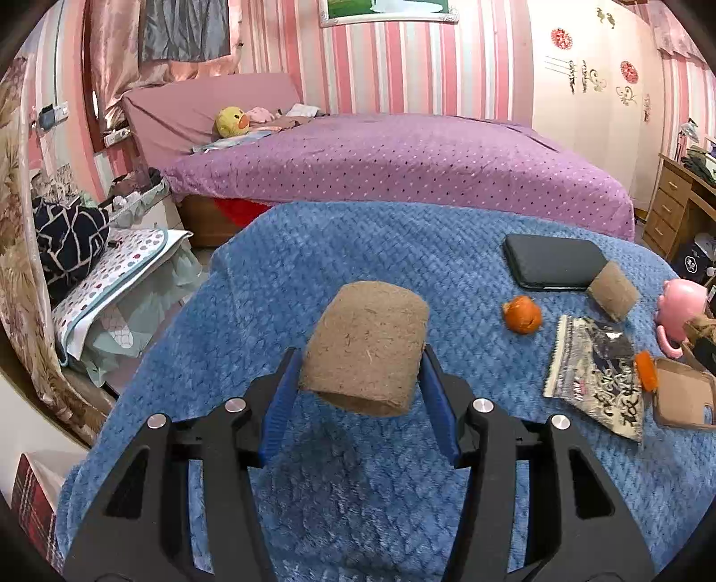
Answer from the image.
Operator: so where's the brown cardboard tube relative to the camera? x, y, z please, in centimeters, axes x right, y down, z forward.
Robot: (0.3, 2.6, 10.5)
